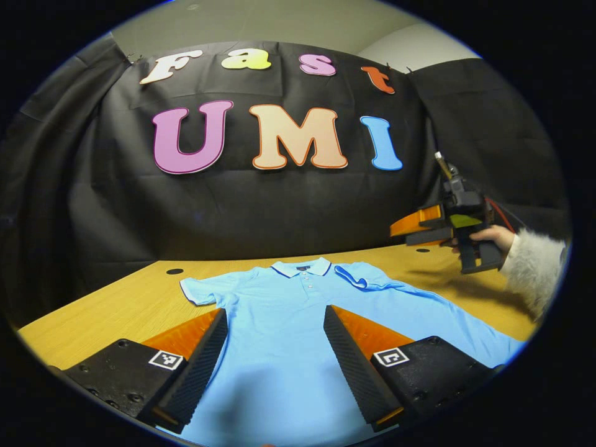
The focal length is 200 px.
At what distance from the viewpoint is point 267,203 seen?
2.131 feet

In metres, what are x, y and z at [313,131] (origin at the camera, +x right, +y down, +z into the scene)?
(0.065, -0.381, 0.660)

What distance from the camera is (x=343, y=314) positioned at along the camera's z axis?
12.9cm

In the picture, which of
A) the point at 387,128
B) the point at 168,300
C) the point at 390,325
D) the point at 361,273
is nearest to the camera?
the point at 390,325

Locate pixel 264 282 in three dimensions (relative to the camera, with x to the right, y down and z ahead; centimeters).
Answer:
(-7.4, 15.3, 43.2)

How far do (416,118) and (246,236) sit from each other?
1048 millimetres

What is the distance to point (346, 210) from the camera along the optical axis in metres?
0.700

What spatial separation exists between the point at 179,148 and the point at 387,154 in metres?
0.795

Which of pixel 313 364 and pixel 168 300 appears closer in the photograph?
pixel 313 364

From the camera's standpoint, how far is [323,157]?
2.201ft

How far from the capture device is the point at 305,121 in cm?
65.4

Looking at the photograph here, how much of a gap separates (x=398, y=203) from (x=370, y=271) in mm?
468

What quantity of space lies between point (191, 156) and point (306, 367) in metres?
0.704

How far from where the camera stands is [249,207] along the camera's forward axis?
0.640 m

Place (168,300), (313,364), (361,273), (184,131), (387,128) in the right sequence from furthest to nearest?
(387,128) → (184,131) → (361,273) → (168,300) → (313,364)

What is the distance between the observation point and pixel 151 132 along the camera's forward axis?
20.71 inches

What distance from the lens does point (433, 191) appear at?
0.777 m

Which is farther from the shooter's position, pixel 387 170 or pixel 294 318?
pixel 387 170

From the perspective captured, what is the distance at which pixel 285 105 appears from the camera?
25.15 inches

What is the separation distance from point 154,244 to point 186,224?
0.163m

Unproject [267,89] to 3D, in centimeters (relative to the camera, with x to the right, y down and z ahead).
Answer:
(-9.9, -61.1, 61.9)

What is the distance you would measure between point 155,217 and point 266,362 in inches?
25.89

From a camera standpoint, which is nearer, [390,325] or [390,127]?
[390,325]
